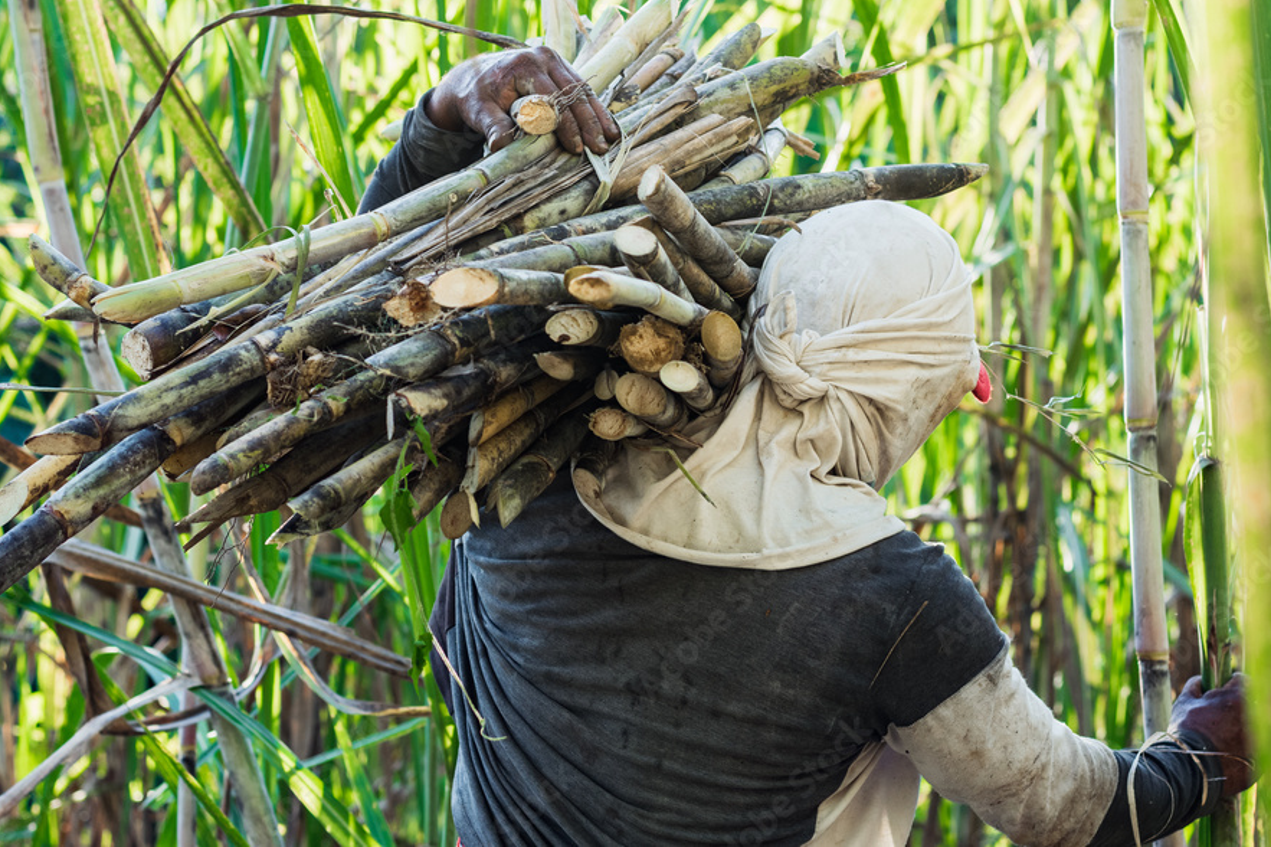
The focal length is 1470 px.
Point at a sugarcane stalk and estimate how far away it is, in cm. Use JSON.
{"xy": [317, 239], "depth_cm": 122.1}
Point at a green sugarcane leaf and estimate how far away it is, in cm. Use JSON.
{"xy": [176, 92], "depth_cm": 149.9}
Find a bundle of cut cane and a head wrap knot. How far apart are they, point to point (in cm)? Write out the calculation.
Bundle of cut cane: pixel (455, 313), depth: about 117.3 cm
Head wrap knot: pixel (786, 353), depth: about 129.5 cm
Gap in the image plane: about 28.0 cm
Depth gap = 129.5 - 117.3 = 12.2 cm
Distance = sqrt(gap in the image plane^2 + depth gap^2) = sqrt(28.0^2 + 12.2^2) = 30.5 cm
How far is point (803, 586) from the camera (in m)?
1.285
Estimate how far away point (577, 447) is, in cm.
133.1
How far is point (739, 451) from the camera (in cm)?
131.3
